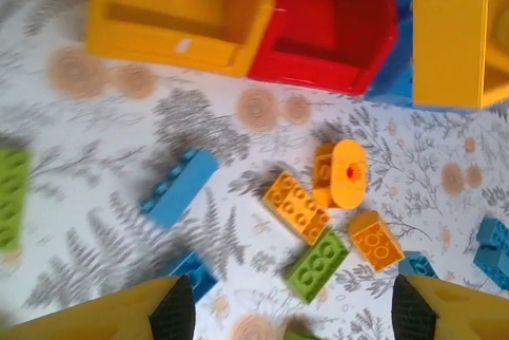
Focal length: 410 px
- the orange lego at (286, 199) breadth: 1.3 inches
- the orange lego at (286, 199) span: 2.5 inches
- distant one of the small blue brick at (190, 264), the green brick at (0, 170): the small blue brick
